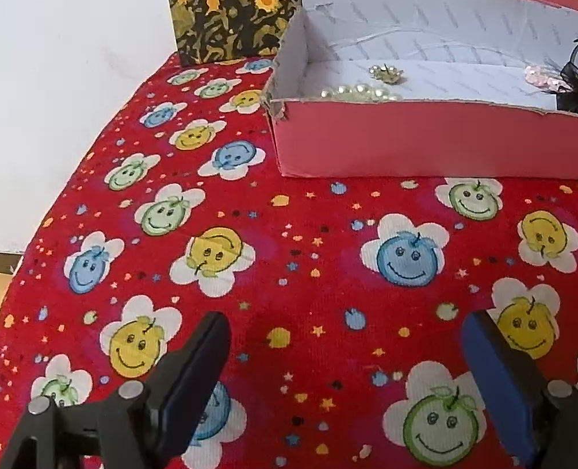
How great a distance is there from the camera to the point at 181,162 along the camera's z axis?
213 mm

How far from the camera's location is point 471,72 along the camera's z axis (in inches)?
9.70

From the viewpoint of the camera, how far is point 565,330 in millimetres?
107

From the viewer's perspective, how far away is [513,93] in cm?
21.8

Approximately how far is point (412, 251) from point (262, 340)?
0.240 ft

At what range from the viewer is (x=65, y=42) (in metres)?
0.371

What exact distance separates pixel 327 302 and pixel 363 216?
4.7 centimetres

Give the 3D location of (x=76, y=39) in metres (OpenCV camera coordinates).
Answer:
(-0.307, -0.261, 0.368)

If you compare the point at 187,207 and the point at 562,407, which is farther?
the point at 187,207

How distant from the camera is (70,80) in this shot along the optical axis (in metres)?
0.416

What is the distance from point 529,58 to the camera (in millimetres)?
241

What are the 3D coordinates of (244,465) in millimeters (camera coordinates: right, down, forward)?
(-18, 78, 101)

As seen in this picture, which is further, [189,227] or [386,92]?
[386,92]

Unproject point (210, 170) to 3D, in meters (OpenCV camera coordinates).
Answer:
(-0.047, -0.037, 0.203)

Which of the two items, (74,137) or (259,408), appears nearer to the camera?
(259,408)

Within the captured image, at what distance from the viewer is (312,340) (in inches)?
5.08

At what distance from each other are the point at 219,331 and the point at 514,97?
256mm

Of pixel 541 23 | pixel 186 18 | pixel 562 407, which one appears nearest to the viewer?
pixel 562 407

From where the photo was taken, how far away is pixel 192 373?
0.283 feet

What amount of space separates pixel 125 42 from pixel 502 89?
432 millimetres

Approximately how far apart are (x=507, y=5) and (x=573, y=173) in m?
0.169

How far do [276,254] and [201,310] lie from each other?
41mm

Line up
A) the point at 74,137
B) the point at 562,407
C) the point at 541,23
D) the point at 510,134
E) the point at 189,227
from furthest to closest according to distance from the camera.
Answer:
1. the point at 74,137
2. the point at 541,23
3. the point at 189,227
4. the point at 510,134
5. the point at 562,407
